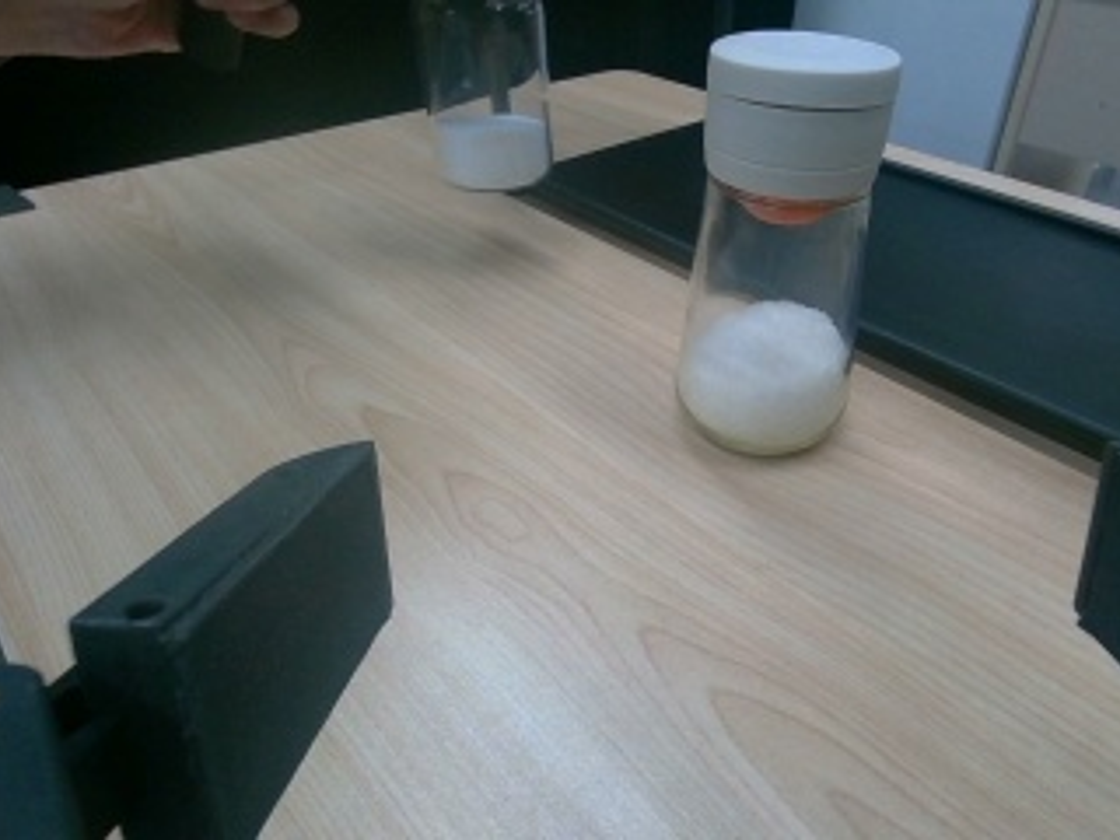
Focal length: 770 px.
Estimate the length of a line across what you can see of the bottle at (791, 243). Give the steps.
Actual size ≈ 5.5 cm
Edge pixels: (701, 235), (862, 251)
Size in the image = √((862 − 701)² + (251 − 235)²) = 162 px
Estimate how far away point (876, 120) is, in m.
0.224
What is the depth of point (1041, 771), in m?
0.201
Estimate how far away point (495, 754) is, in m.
0.198
